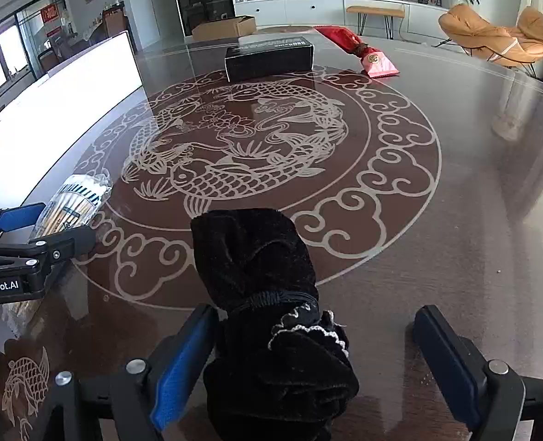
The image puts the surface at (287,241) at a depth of eleven centimetres.
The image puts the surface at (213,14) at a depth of two hundred forty-eight centimetres.
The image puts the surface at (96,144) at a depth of twenty-nine centimetres.
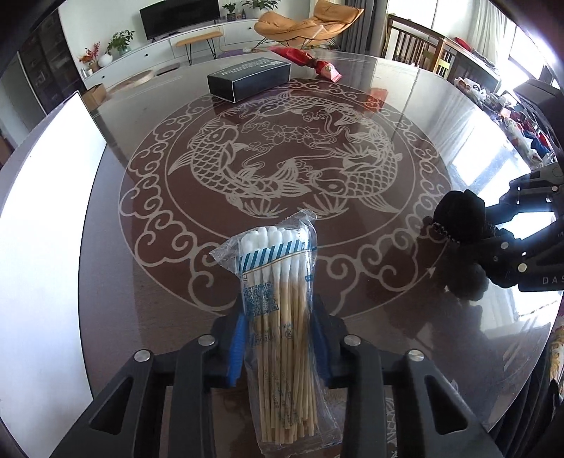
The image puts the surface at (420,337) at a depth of twelve centimetres.
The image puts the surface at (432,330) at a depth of twelve centimetres.
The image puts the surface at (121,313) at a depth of thirteen centimetres.
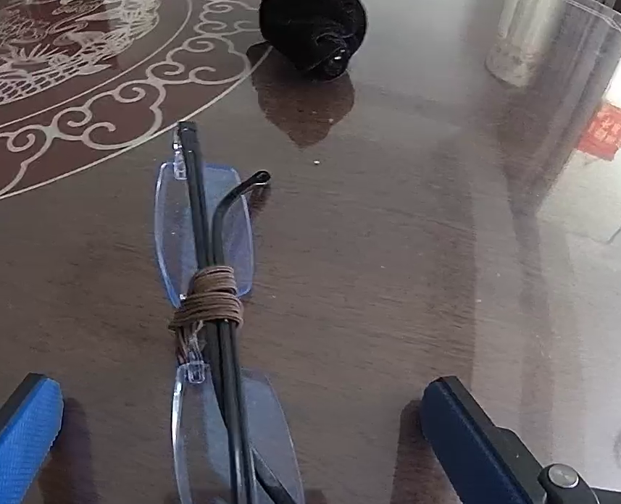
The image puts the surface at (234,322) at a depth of eleven centimetres.
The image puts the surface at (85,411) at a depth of eleven centimetres.
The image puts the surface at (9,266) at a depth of fourteen centimetres.
